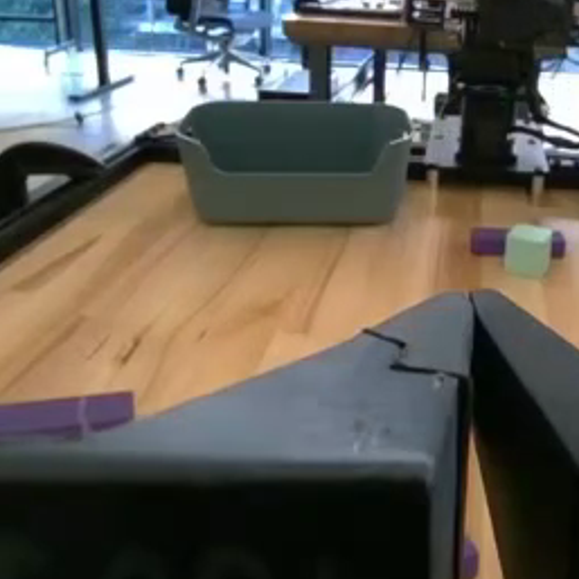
Check whether the width of the dark teal bin is under 39 cm.
A) No B) Yes
Answer: B) Yes
what's the real distance the dark teal bin seen at (262,185) to the teal cube seen at (532,237)
A) 22.5 cm B) 10.9 cm
Answer: A) 22.5 cm
